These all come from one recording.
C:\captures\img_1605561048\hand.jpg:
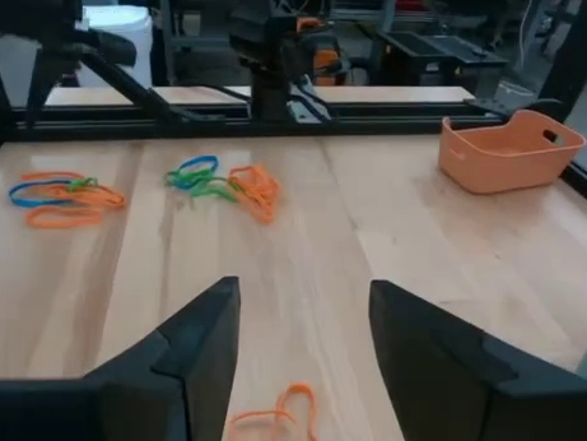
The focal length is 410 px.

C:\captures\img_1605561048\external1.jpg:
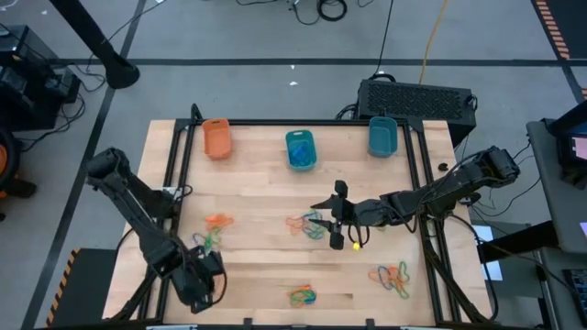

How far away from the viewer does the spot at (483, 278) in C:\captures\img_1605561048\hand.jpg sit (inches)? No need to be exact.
15 inches

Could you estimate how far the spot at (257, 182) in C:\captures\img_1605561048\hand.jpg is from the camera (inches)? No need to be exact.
18 inches

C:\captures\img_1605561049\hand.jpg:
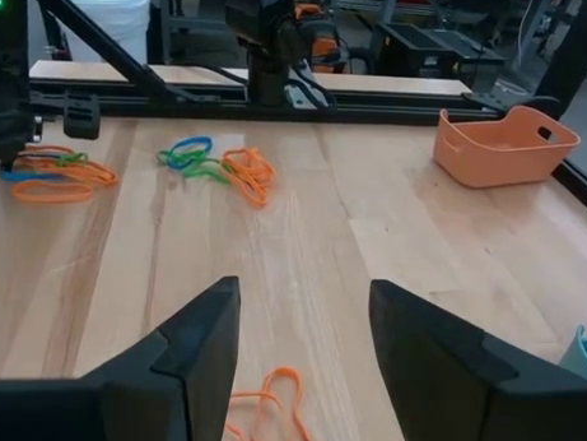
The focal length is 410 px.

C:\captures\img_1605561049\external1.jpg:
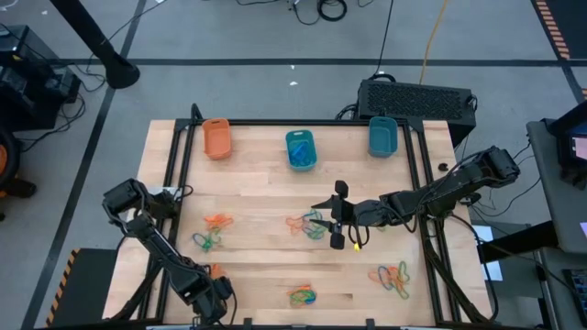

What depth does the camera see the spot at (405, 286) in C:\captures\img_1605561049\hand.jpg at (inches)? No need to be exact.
14 inches

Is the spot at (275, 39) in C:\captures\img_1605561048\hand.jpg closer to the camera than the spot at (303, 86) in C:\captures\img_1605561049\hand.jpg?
yes

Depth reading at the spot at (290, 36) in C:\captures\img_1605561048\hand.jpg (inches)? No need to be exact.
20 inches

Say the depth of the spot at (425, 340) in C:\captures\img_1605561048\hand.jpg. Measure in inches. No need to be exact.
3 inches

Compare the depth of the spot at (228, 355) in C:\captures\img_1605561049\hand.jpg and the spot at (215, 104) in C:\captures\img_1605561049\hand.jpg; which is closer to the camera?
the spot at (228, 355) in C:\captures\img_1605561049\hand.jpg

